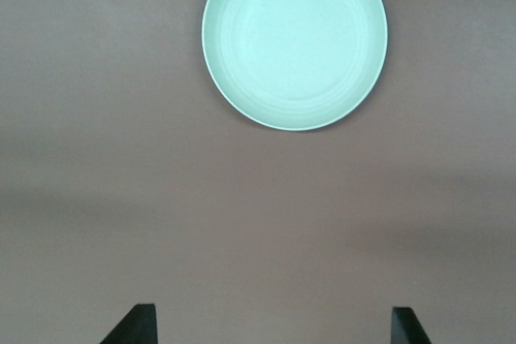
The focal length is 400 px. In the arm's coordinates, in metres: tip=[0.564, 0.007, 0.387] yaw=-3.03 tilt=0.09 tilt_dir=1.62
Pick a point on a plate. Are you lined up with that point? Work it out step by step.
Plate: pixel (295, 33)
Spot straight below the gripper: (294, 156)
Gap right in the image ≈ 0.004 m
Gap up in the image ≈ 0.158 m
Image right, in the arm's axes = (cos(yaw), sin(yaw)) = (cos(-3.03), sin(-3.03)) = (-0.994, -0.111)
Image up, in the arm's axes = (-sin(yaw), cos(yaw)) = (0.111, -0.994)
Move = gap right × image right + gap up × image up = 0.004 × (-0.994, -0.111) + 0.158 × (0.111, -0.994) = (0.014, -0.157) m
New position = tip + move = (0.564, 0.007) + (0.014, -0.157) = (0.578, -0.150) m
Length of the move = √(0.014² + (-0.157)²) = 0.158 m
Lined up (within 0.02 m)? 0.158 ≥ 0.02, so no
